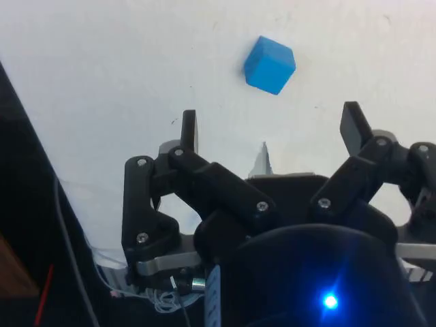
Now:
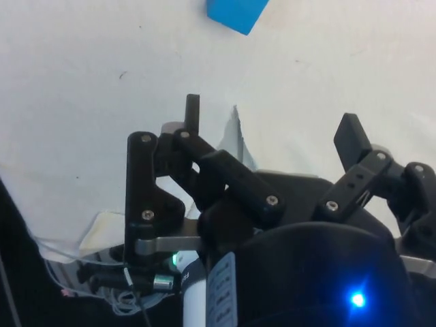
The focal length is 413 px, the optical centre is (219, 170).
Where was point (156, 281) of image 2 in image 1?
[194, 283]
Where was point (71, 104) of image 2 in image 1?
[132, 144]
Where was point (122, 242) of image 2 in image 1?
hidden
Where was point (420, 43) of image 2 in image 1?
[417, 91]
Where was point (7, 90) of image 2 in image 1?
[82, 135]
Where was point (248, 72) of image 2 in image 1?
[276, 117]
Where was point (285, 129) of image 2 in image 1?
[306, 159]
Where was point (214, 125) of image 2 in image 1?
[247, 157]
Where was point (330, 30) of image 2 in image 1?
[342, 84]
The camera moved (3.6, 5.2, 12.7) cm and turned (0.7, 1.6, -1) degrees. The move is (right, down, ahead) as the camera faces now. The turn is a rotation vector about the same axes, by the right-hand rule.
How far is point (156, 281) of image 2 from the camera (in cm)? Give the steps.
Same point in image 1: (194, 283)
Lens distortion: small
Corrected for the turn = (194, 283) rotated by (-0.7, -1.6, 1) degrees = (180, 288)
Parallax in x = 180 - 156 = 24 px
Pixels from centre = 180 - 219 = -39 px
Depth = (focal length × move right - pixels from centre × move ahead) / parallax = (413 × 3.6 - (-39) × 12.7) / 24 = (1486.8 - (-495.3)) / 24 = 1982.1 / 24 = 82.6 cm
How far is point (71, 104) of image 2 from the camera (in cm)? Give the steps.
Same point in image 1: (132, 144)
Lens distortion: small
Corrected for the turn = (132, 144) rotated by (-0.7, -1.6, 1) degrees = (120, 147)
Parallax in x = 120 - 71 = 49 px
Pixels from centre = 120 - 219 = -99 px
Depth = (focal length × move right - pixels from centre × move ahead) / parallax = (413 × 3.6 - (-99) × 12.7) / 49 = (1486.8 - (-1257.3)) / 49 = 2744.1 / 49 = 56.0 cm
